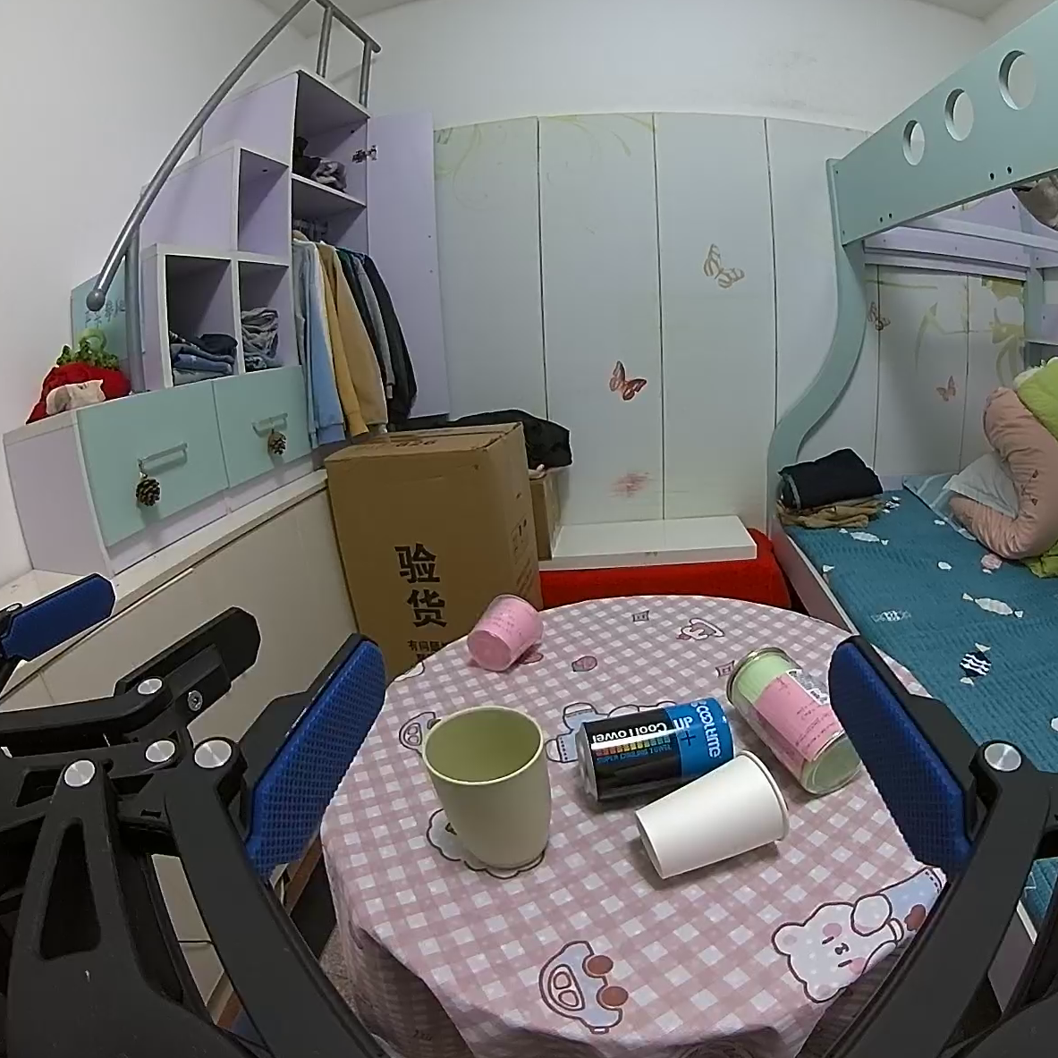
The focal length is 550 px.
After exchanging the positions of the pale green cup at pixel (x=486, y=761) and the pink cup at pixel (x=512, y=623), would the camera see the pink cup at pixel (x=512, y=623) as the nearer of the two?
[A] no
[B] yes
[B] yes
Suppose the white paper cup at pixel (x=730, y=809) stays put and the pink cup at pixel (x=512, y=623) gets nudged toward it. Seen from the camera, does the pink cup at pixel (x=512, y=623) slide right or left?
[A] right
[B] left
[A] right
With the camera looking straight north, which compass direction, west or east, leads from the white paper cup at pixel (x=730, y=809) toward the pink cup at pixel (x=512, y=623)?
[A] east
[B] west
[B] west
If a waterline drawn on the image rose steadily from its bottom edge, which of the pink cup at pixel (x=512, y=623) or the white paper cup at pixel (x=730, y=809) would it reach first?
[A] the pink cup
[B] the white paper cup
[B] the white paper cup
